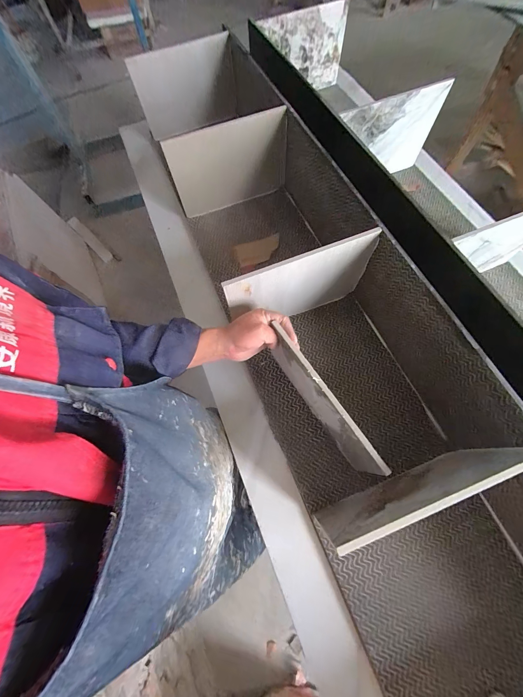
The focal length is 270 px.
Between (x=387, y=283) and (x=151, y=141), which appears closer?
(x=387, y=283)

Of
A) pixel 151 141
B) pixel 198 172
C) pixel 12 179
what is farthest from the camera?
pixel 12 179

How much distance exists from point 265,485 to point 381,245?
0.488 metres

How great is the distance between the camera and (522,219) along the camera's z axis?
44.4 cm

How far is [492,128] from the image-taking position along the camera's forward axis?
1107 millimetres

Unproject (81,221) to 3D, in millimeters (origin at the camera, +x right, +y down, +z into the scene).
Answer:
(-1392, -987, 2087)

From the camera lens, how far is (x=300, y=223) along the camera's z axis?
0.732m

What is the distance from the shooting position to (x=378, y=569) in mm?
442

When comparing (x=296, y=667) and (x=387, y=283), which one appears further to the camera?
(x=296, y=667)

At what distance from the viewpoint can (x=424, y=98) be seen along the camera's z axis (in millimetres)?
571

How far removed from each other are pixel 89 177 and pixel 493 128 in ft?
8.222

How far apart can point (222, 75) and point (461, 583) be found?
1337 mm

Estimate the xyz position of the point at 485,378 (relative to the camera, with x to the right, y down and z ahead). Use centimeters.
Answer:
(31.3, 4.2, 37.5)

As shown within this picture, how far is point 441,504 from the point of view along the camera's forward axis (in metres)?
0.307

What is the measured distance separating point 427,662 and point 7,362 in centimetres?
66.2

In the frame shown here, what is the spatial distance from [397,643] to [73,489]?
0.539 m

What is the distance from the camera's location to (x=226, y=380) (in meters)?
0.569

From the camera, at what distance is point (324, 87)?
3.121ft

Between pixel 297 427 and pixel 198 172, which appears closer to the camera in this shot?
pixel 297 427

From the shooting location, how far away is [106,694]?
60.6 centimetres

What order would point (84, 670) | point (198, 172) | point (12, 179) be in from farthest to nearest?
point (12, 179)
point (198, 172)
point (84, 670)

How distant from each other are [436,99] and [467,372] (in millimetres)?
599

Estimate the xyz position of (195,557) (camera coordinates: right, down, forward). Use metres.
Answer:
(-0.071, 0.225, 0.290)
